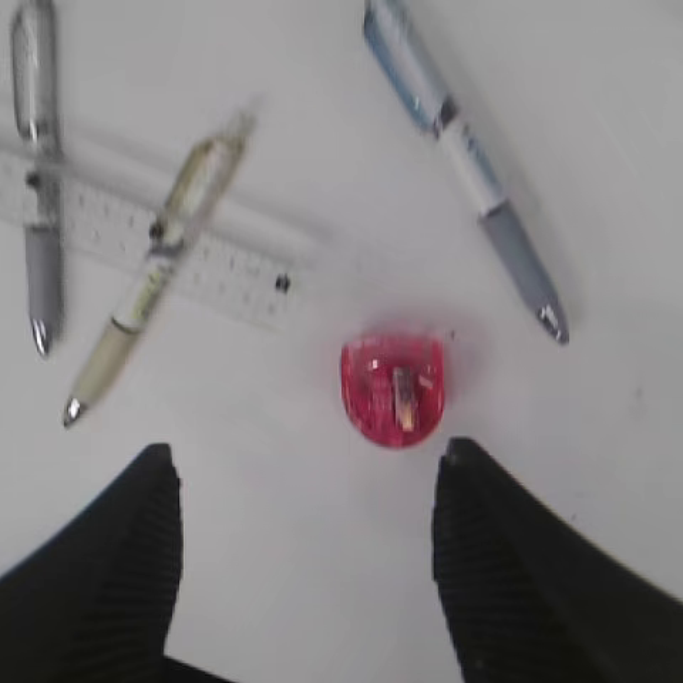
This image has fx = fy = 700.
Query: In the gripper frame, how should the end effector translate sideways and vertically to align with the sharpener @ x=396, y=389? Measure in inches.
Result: Go 1.4 in right and 2.1 in down.
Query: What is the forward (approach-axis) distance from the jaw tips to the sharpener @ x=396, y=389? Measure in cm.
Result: Approximately 11.5 cm.
